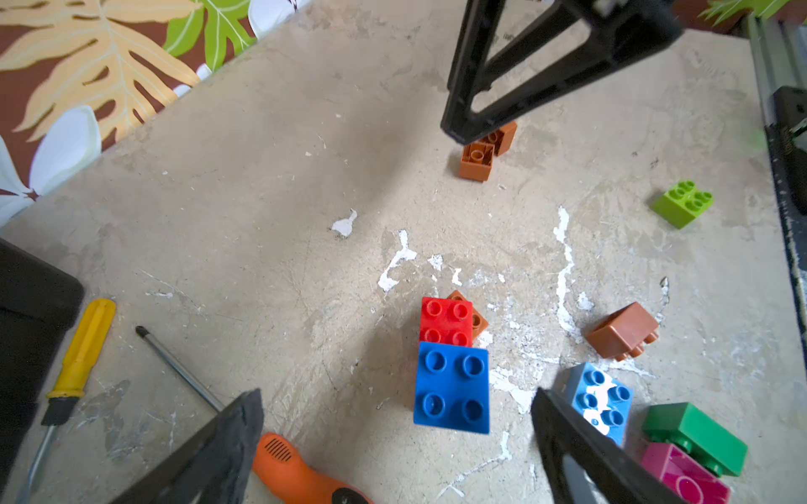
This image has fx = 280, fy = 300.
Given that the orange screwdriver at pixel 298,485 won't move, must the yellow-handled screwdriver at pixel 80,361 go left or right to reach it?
right
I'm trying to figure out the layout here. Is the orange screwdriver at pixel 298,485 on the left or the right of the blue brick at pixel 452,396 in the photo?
left
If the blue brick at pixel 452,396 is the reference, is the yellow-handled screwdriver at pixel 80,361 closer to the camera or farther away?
farther
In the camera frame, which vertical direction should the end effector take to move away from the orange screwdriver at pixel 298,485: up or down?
up
